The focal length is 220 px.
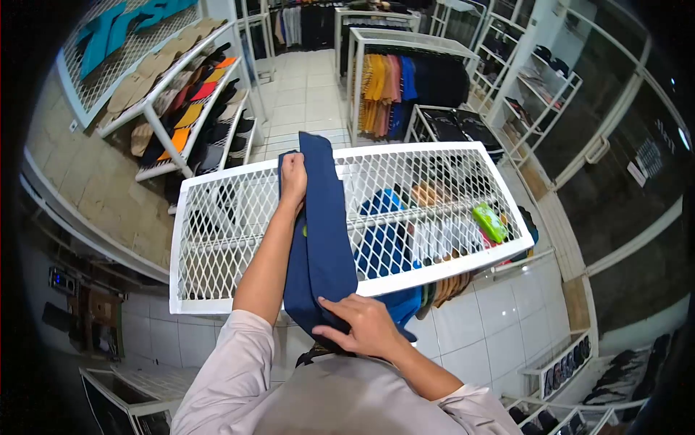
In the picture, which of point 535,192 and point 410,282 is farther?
point 535,192

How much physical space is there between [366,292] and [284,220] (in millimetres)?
212

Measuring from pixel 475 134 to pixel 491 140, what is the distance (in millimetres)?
141

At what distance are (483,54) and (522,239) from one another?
272.5cm

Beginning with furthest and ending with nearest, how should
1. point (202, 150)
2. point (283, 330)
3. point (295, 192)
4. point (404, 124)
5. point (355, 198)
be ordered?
point (404, 124), point (283, 330), point (202, 150), point (355, 198), point (295, 192)

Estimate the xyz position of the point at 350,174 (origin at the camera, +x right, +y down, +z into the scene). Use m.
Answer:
(-0.024, -0.108, 0.565)

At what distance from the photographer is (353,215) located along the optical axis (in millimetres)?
514

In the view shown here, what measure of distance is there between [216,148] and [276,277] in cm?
91.0

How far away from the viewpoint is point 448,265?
0.463 meters

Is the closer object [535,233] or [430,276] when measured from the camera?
[430,276]

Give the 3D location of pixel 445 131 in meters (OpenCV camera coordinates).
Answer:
(0.552, -0.545, 1.298)

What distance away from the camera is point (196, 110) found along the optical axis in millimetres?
640

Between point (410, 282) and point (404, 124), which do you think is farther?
point (404, 124)

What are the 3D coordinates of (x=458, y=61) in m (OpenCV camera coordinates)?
(0.799, -1.252, 1.360)

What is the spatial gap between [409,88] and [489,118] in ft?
3.794

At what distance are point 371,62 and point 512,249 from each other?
59.47 inches

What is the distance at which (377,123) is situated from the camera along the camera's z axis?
1801 mm

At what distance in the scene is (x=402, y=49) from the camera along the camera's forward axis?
1.306 meters

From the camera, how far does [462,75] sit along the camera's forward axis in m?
1.416

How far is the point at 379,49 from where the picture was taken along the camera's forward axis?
1.262 m

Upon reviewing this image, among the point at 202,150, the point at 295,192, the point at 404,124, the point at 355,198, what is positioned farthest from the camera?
the point at 404,124

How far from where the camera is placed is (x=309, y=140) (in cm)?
49.5

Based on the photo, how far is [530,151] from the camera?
1.832 meters
